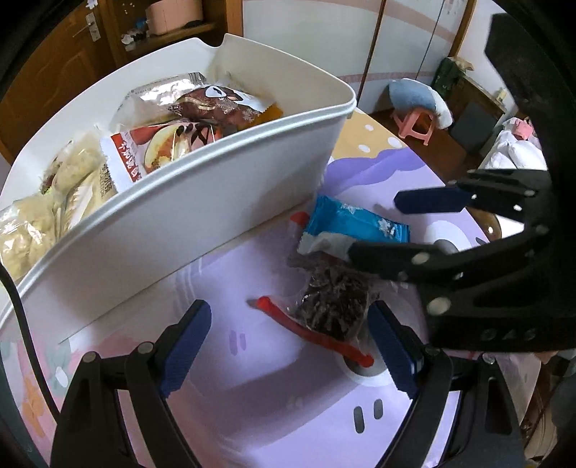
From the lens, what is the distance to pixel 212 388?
110 mm

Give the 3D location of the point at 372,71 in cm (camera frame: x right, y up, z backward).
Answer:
(49.7, 99.5, -91.2)

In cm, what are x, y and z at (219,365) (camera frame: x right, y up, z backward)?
(-4.1, -7.5, -11.7)

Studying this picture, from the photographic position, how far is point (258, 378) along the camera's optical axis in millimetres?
115

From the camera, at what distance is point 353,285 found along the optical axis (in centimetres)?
12.4

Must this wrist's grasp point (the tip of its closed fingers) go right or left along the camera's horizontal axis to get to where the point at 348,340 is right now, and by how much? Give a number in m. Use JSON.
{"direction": "right", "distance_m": 0.035}

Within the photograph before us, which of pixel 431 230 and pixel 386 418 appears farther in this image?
pixel 431 230

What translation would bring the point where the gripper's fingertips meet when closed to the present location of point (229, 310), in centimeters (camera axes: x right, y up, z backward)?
(-3.5, -0.7, -0.1)

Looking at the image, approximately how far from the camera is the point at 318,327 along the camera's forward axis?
11.3 centimetres

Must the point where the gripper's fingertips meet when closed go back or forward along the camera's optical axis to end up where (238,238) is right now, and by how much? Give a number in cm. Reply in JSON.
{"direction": "forward", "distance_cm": 2.0}

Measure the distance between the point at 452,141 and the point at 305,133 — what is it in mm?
1995

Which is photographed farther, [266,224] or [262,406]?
[266,224]

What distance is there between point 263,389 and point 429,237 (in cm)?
17.0

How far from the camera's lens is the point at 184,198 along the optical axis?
0.271 ft

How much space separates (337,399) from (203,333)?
0.298ft

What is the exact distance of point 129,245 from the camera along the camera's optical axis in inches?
3.27

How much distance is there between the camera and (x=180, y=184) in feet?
0.244

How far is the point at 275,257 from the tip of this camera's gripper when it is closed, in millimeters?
31

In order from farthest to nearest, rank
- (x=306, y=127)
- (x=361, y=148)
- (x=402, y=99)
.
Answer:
(x=402, y=99) > (x=361, y=148) > (x=306, y=127)

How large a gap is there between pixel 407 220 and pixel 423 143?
4.968 ft

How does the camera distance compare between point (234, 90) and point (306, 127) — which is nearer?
point (306, 127)

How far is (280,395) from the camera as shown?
11.1 centimetres

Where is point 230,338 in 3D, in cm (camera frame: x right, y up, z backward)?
(-3.5, -5.8, -12.4)

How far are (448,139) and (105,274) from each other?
6.806ft

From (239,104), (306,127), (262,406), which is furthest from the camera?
(239,104)

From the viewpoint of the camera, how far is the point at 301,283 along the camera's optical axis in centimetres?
14.0

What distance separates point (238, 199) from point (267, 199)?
2.1 cm
